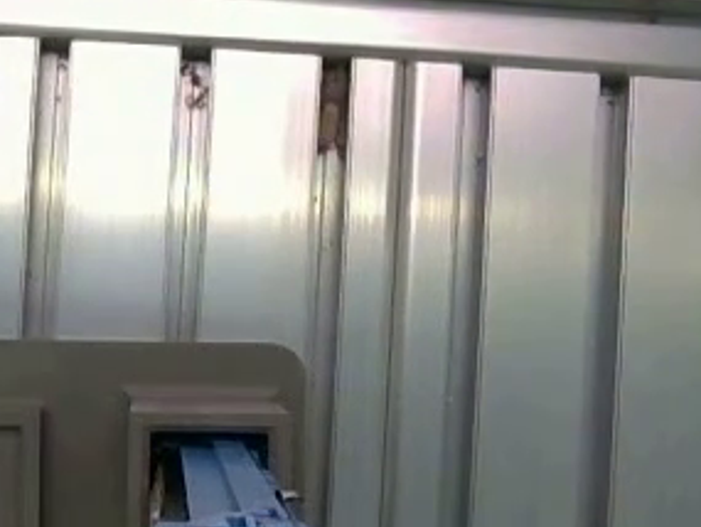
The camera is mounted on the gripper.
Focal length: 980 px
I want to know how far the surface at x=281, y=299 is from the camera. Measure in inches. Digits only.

10.9

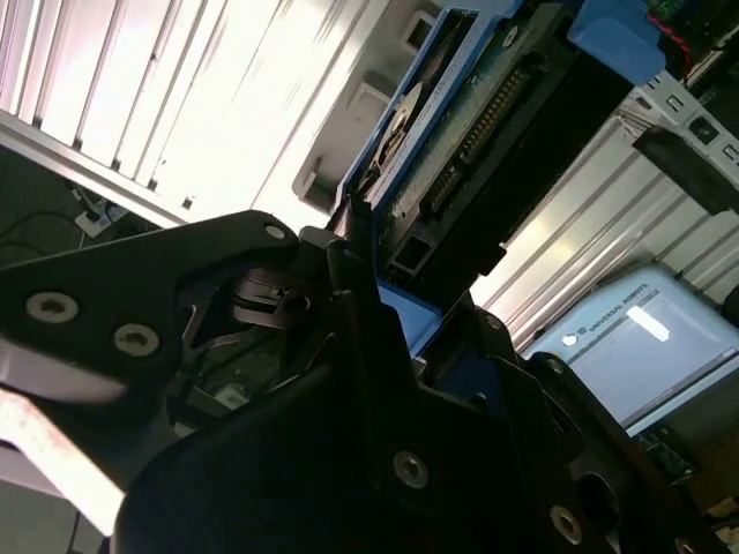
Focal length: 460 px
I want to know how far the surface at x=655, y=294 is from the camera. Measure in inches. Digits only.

20.1

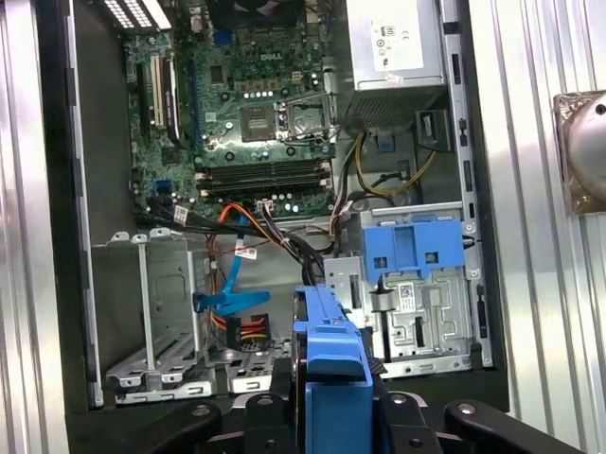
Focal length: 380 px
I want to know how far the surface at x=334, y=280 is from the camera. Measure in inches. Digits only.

12.4

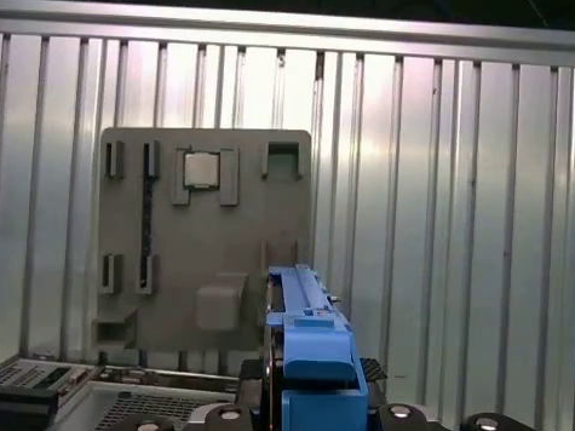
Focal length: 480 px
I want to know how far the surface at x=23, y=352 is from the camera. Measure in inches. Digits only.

18.6

